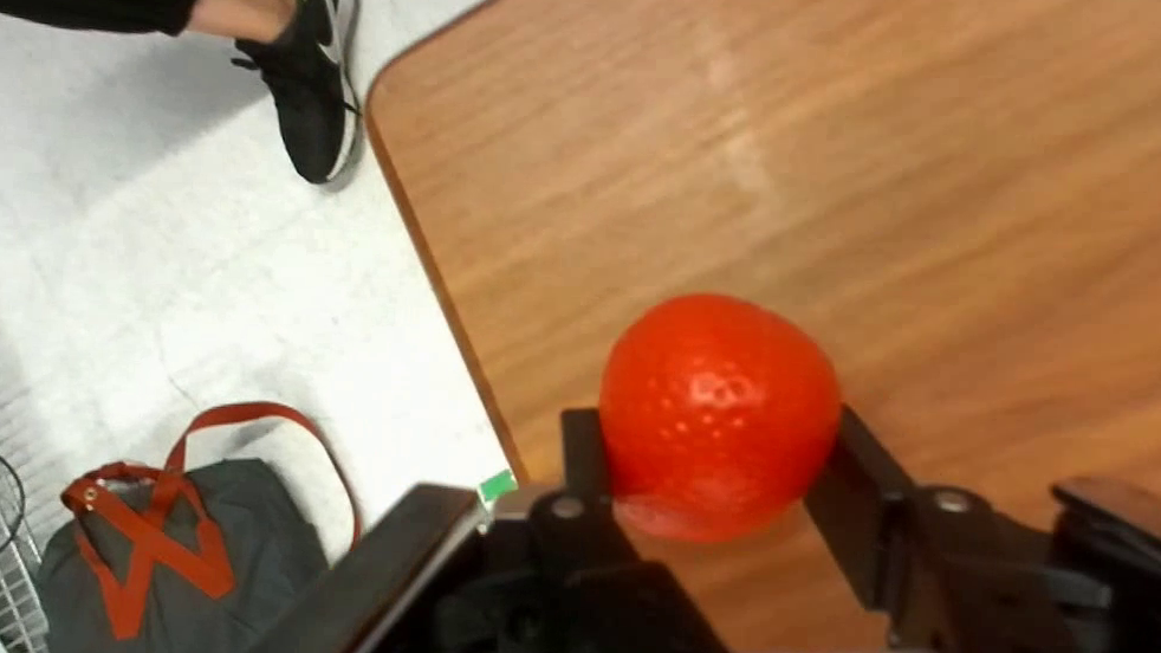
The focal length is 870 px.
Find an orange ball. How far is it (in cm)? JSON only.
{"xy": [721, 390], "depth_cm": 14.3}
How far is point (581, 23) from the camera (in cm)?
20.4
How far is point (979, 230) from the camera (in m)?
0.187
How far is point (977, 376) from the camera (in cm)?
18.8
